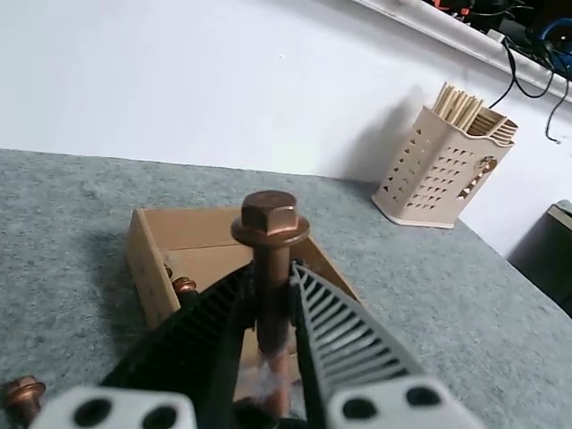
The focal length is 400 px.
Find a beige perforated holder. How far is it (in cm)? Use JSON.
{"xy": [444, 171], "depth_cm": 59.5}
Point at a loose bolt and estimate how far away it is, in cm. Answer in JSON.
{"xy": [22, 393], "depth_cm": 21.9}
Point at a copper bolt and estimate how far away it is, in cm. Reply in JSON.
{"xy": [270, 222], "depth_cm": 10.7}
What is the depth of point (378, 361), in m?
0.086
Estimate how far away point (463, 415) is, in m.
0.069
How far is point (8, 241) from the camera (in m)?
0.314
